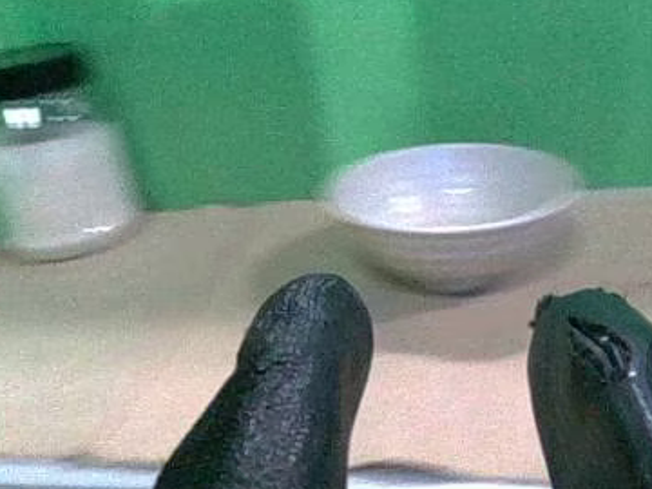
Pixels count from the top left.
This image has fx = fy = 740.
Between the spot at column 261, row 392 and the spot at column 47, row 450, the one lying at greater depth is the spot at column 47, row 450.
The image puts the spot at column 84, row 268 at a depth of 56.4cm.
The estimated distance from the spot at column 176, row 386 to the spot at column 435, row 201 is 22.0cm.
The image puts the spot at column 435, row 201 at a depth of 51.3cm.
